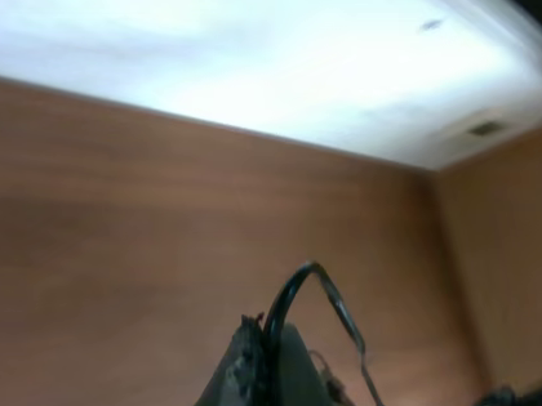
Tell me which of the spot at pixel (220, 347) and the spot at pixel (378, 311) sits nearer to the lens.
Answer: the spot at pixel (220, 347)
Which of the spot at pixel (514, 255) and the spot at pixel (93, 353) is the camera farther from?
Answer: the spot at pixel (514, 255)
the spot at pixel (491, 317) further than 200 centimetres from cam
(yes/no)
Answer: no
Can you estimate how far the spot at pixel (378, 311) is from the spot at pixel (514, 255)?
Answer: about 40.9 centimetres
